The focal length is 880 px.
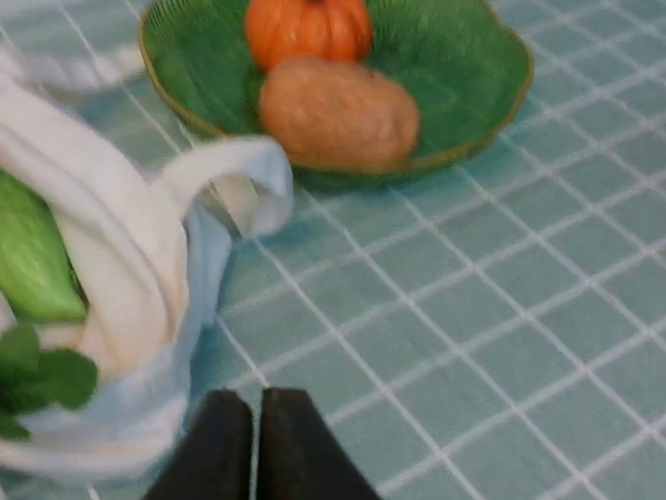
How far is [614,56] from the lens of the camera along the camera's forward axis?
0.68 m

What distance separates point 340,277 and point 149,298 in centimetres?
12.6

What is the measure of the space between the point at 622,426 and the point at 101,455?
24.1 cm

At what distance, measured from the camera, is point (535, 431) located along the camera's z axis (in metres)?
0.42

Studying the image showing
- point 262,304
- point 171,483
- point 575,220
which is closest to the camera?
point 171,483

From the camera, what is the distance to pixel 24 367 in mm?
321

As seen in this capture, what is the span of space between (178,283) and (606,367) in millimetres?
219

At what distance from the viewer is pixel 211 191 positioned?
0.50 m

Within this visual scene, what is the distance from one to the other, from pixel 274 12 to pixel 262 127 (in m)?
0.09

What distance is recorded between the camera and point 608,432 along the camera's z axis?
0.43 meters

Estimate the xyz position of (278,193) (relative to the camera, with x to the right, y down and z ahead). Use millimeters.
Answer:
(-26, -27, 417)

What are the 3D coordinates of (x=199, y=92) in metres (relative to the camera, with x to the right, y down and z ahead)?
(-0.086, -0.102, 0.559)

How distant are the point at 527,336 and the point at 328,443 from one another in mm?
378

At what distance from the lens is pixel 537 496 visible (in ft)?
1.30

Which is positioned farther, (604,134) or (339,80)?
(604,134)

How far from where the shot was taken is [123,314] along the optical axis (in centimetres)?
38.5

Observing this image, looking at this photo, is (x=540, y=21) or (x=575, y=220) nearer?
(x=575, y=220)

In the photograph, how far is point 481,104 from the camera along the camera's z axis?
1.874ft

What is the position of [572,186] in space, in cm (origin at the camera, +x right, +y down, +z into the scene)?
(14.5, -3.9, 55.8)

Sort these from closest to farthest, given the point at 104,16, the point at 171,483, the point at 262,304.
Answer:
the point at 171,483 → the point at 262,304 → the point at 104,16

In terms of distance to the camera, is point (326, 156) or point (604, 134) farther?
point (604, 134)

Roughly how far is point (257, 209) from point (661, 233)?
0.24 m

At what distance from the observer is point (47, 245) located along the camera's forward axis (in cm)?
40.0
